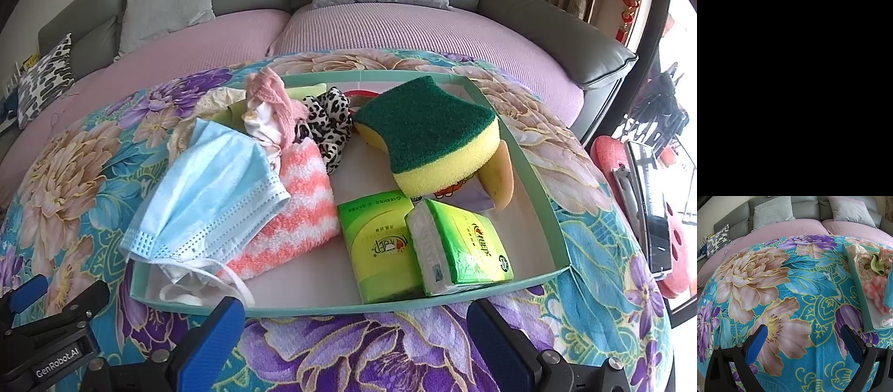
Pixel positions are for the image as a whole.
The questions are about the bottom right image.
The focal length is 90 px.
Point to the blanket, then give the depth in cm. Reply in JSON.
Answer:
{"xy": [789, 289], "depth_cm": 17.8}

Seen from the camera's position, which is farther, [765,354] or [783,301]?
[783,301]

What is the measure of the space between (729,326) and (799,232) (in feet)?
1.495

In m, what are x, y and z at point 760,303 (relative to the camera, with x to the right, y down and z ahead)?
(-0.068, 0.018, 0.175)

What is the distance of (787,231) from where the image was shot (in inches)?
16.08

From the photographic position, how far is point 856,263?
5.63 inches

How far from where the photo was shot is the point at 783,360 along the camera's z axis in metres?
0.109

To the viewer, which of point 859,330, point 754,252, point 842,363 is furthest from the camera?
point 754,252

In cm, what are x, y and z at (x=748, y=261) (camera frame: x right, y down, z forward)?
(-16.3, -11.5, 28.2)

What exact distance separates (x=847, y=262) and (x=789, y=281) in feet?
0.484

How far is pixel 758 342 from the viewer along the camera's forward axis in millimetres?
84

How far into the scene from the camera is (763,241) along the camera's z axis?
1.284ft

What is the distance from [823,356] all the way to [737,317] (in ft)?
0.596

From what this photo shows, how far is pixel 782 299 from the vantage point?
16.9cm

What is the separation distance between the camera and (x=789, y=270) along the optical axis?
0.209 metres

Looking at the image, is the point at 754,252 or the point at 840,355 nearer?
the point at 840,355

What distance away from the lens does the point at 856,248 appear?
0.154 metres

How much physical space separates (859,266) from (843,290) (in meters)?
0.065
